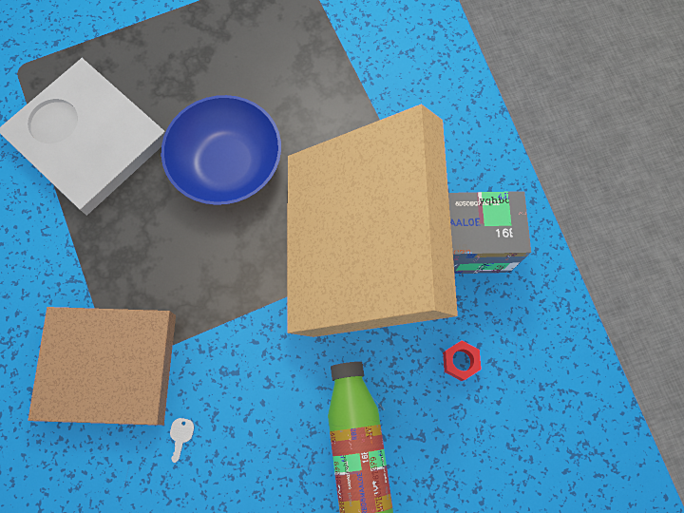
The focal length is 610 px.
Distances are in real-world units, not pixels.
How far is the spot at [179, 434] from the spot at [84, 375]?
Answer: 10.3 centimeters
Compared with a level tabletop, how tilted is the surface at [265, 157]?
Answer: 42°
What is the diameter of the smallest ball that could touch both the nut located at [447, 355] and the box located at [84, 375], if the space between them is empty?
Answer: 26.3 centimeters
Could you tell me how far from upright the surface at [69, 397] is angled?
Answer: 90°
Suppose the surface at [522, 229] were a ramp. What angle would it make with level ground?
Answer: 0°
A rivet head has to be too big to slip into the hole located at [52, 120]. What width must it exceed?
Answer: 5.2 centimeters
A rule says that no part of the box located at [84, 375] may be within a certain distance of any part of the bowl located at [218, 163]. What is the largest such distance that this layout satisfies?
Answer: 11.0 centimeters
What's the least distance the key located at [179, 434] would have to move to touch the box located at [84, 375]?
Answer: 0.8 centimeters
